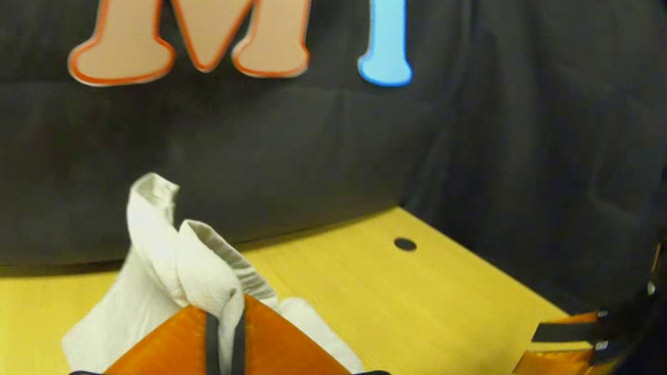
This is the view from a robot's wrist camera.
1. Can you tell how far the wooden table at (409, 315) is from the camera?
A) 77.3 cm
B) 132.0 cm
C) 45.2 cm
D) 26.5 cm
C
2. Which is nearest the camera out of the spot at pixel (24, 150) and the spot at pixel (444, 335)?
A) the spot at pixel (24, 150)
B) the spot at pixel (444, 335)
A
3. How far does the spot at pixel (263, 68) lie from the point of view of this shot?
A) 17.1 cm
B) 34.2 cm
B
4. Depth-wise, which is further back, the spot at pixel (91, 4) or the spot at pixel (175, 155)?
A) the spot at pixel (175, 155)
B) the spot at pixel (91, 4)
A
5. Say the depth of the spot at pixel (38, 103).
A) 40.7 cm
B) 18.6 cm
B
